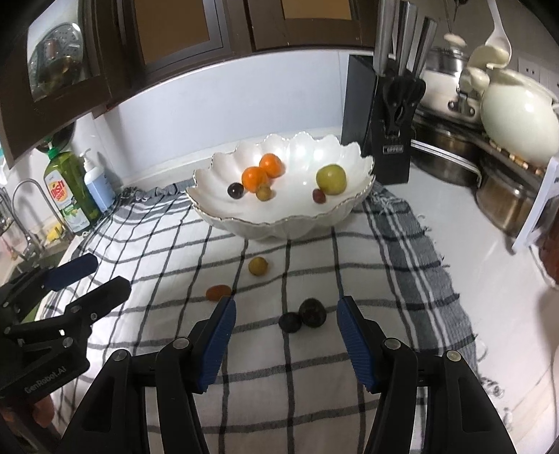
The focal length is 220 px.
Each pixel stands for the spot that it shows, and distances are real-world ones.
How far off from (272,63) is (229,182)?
269mm

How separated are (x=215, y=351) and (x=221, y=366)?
0.429 feet

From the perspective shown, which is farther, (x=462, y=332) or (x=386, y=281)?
(x=386, y=281)

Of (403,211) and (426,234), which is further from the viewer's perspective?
(403,211)

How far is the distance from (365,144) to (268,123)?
226 millimetres

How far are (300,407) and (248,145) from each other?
1.413ft

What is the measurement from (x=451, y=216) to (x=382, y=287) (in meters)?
0.199

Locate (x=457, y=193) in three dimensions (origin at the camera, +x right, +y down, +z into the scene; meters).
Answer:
(0.343, -0.071, 0.327)

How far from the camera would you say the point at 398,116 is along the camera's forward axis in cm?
28.5

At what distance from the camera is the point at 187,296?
24.8 centimetres

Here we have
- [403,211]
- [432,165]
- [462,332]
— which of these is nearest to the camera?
[462,332]

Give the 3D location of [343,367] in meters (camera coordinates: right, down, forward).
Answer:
(0.055, 0.123, 0.162)

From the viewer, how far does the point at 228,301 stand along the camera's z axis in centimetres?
11.0

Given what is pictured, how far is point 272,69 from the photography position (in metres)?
0.379

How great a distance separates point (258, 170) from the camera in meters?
0.367

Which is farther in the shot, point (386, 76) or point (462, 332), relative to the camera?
point (386, 76)

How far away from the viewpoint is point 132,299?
0.825ft

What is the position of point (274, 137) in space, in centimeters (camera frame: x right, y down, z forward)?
(-1.1, -18.4, 43.2)

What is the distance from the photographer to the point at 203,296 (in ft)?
0.805

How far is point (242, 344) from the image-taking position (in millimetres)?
194

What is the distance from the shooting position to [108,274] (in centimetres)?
29.8

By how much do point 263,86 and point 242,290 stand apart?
1.319 feet

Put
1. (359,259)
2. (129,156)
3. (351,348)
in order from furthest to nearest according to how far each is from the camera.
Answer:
(129,156) → (359,259) → (351,348)
